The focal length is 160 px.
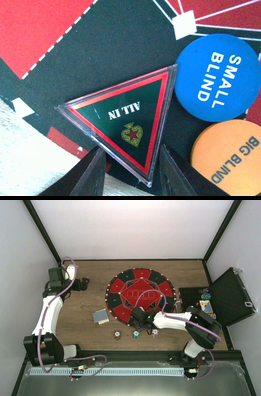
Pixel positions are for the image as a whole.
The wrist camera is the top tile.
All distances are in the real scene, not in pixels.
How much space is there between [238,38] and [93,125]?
3.67 inches

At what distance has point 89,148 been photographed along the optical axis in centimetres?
9.8

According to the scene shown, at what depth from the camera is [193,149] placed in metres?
0.09

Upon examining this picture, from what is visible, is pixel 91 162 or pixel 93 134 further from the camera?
pixel 93 134

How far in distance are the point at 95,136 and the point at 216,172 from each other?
2.89 inches

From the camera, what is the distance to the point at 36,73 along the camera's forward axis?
0.10 meters

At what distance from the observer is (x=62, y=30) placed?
92mm

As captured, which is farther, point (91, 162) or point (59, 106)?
point (59, 106)

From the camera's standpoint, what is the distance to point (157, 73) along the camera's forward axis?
87 mm

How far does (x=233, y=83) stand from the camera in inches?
3.44

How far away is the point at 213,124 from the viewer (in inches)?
3.67

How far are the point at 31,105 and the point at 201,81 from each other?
0.10 metres

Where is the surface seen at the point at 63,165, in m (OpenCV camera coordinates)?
(-0.043, 0.043, 0.102)

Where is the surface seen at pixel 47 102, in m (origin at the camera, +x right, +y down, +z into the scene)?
(-0.050, 0.003, 0.096)

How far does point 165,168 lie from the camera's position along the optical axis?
3.13 inches

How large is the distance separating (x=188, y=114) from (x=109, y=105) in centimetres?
4.6
